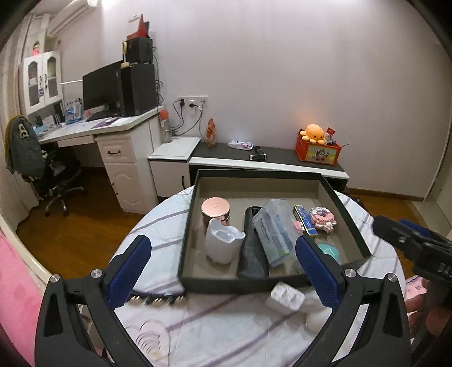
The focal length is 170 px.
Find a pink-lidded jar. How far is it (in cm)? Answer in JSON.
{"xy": [215, 207], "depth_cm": 27.0}
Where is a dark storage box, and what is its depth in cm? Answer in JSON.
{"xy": [243, 187], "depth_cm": 37.6}
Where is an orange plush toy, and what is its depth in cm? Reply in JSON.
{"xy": [314, 134], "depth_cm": 108.4}
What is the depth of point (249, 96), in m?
1.185
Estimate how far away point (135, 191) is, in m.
1.151
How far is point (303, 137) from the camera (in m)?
1.126
